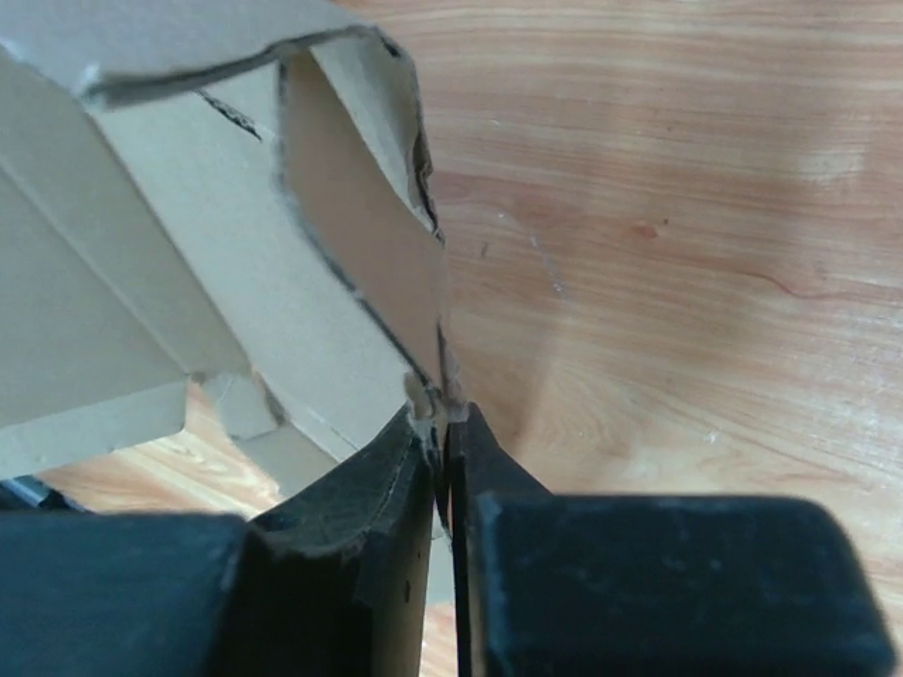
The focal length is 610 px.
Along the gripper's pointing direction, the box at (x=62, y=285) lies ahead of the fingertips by 9.0 centimetres.
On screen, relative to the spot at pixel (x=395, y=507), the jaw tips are higher.
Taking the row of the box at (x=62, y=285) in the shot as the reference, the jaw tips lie below it.
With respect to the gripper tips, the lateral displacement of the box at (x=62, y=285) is 16.0 centimetres left.
